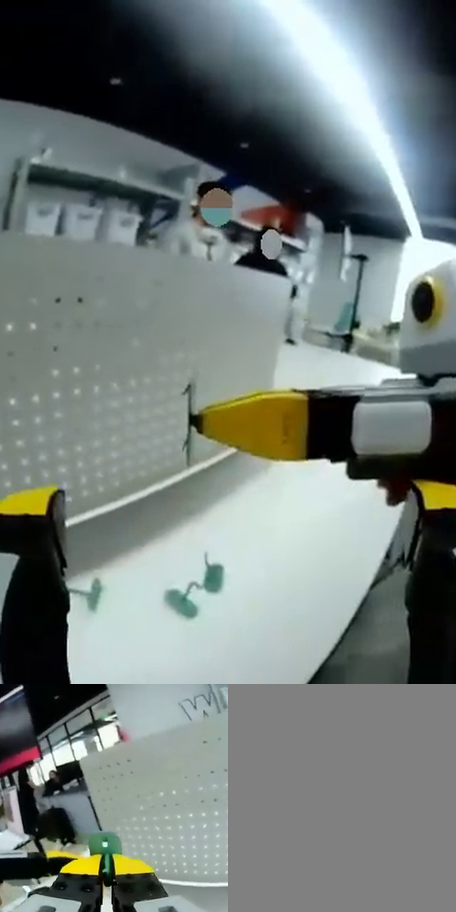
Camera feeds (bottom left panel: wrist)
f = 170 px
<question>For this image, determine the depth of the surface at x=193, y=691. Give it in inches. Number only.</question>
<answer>79.1</answer>
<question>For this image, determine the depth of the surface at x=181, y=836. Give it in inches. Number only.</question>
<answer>13.1</answer>
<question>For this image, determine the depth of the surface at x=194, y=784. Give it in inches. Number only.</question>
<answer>11.0</answer>
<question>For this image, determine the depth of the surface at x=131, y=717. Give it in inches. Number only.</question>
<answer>104.9</answer>
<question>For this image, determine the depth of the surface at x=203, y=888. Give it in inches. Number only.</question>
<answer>13.2</answer>
